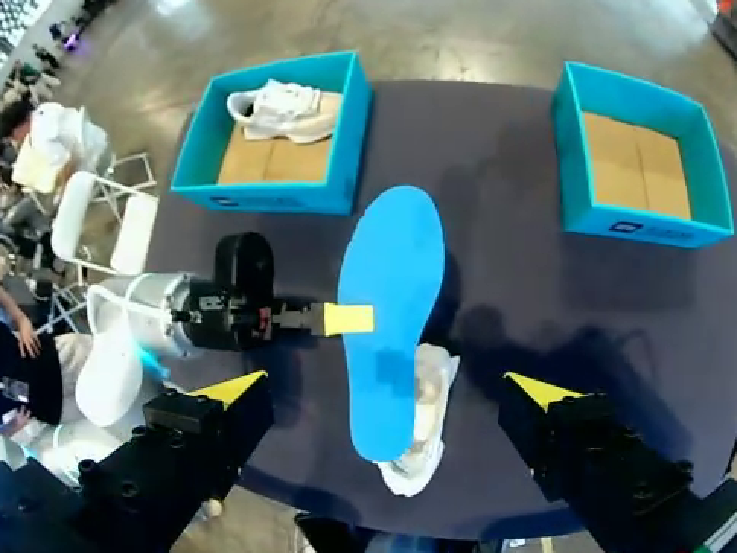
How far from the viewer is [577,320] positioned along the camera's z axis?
0.489 metres

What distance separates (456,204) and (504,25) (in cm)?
180.2

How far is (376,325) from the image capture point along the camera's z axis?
27.3 cm

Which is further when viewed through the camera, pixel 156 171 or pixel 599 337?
pixel 156 171

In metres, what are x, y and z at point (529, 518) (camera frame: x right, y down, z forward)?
(0.312, 0.498, 0.450)

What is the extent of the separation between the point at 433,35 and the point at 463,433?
6.579 ft

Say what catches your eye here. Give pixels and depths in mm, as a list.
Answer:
- shoe (422,437): 454 mm
- insole (387,300): 274 mm

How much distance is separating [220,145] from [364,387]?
0.688 m

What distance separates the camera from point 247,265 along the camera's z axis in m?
0.281

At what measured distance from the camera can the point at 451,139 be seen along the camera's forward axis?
58.4cm

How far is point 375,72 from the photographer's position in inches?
60.97

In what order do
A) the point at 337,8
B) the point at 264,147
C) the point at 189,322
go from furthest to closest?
1. the point at 337,8
2. the point at 264,147
3. the point at 189,322

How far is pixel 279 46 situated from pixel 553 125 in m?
2.062

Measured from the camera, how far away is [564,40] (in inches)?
51.94

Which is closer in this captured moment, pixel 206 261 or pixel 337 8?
pixel 206 261

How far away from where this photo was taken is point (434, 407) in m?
0.460

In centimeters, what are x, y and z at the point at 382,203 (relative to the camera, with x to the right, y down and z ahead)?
(1.3, -6.7, 28.8)

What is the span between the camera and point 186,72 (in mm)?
2007
